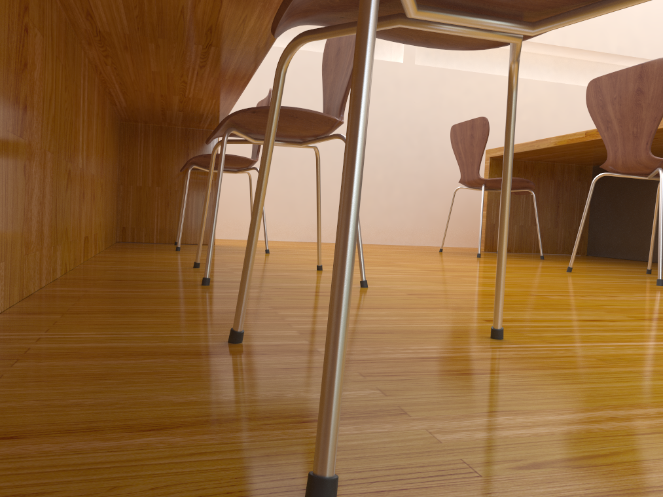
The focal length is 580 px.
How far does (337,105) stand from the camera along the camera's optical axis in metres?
1.46

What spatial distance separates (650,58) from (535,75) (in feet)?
2.90

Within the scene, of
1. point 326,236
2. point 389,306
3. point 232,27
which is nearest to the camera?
point 389,306

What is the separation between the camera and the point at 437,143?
395 cm

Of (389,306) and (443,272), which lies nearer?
(389,306)

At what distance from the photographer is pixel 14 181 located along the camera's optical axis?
869 millimetres

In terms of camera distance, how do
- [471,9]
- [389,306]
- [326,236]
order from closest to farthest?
[471,9]
[389,306]
[326,236]

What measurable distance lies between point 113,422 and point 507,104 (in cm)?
57

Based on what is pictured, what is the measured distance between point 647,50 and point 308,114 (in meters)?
4.09

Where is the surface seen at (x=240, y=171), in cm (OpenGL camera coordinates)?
(-39, 33, -251)

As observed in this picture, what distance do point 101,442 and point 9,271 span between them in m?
0.58

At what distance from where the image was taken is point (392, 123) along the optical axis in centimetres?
385

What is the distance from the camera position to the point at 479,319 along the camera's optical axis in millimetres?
955

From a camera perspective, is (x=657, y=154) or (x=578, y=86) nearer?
(x=657, y=154)

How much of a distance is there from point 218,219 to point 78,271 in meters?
2.19

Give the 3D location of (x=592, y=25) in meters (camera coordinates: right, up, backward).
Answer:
(1.90, 1.62, -4.22)

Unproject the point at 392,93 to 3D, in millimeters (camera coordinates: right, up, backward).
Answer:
(402, 1025, -3837)

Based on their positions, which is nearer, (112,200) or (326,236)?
(112,200)

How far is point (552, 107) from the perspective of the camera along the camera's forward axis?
4.17 metres

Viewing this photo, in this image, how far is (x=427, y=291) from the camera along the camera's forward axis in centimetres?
133

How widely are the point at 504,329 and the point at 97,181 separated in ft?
4.84

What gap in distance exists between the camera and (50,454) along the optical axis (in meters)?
0.36

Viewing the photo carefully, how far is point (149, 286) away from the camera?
1.18 m
